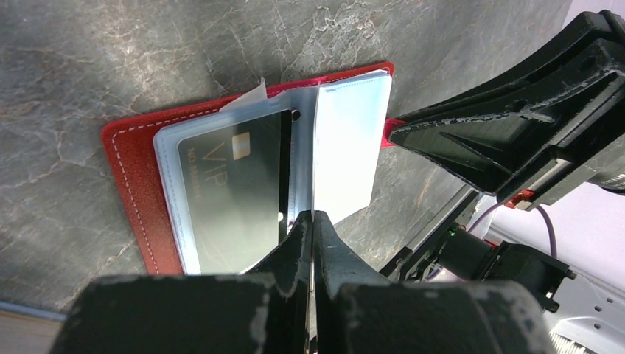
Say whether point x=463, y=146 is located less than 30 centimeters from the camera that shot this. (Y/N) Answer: Y.
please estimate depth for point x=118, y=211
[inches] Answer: Approximately 4.7 inches.
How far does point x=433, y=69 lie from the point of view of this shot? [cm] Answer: I'd estimate 24.1 centimeters.
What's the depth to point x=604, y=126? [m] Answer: I'd estimate 0.158 meters.
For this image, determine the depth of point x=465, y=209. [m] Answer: Depth: 0.478 meters.
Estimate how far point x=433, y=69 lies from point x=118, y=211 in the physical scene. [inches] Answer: Approximately 8.8 inches.
